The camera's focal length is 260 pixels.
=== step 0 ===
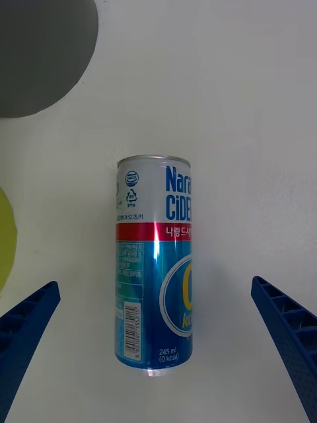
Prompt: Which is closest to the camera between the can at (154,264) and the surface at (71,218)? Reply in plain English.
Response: Between the can at (154,264) and the surface at (71,218), the one closer to the camera is the can at (154,264).

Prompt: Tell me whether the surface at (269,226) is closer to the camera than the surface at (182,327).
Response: no

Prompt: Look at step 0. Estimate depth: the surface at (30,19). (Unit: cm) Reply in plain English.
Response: Seen from the camera, the surface at (30,19) lies at a depth of 16.2 cm.

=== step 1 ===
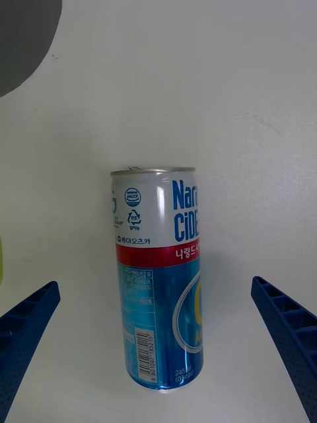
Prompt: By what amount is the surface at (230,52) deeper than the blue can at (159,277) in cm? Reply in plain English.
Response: With the blue can at (159,277) set to zero depth, the surface at (230,52) sits at 2.6 cm.

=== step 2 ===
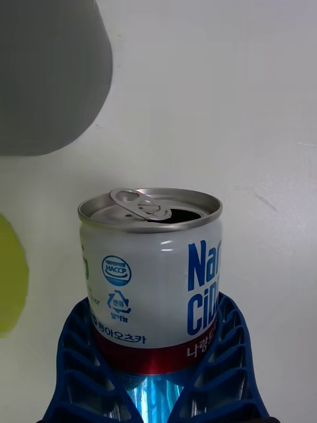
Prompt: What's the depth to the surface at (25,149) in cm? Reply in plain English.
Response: From where the picture was taken, the surface at (25,149) is about 23.5 cm away.

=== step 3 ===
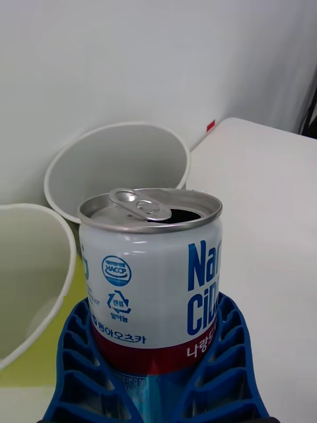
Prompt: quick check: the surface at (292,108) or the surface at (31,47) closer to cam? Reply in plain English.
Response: Comparing the surface at (292,108) and the surface at (31,47), the smaller distance from the camera belongs to the surface at (31,47).

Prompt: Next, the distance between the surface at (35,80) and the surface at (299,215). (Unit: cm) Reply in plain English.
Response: The vector from the surface at (35,80) to the surface at (299,215) has a length of 52.5 cm.

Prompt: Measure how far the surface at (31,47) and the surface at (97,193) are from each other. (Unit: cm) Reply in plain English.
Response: Measured point to point, the surface at (31,47) and the surface at (97,193) are 23.5 cm apart.

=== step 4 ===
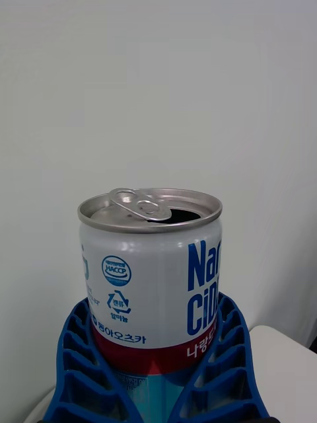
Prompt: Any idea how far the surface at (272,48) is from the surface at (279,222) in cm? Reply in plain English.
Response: Between the surface at (272,48) and the surface at (279,222), the distance is 31.8 cm.

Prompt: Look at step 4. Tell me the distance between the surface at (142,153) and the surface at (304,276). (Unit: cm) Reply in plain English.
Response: Taking depth into account, the surface at (142,153) and the surface at (304,276) are 74.9 cm apart.

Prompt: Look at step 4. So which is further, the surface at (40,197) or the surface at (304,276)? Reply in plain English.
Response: Of the surface at (40,197) and the surface at (304,276), the one farther from the camera is the surface at (304,276).

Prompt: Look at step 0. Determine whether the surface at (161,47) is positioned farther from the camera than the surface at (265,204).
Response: yes

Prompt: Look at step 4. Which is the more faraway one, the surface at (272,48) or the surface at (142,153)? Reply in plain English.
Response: Between the surface at (272,48) and the surface at (142,153), the one lying at greater depth is the surface at (272,48).

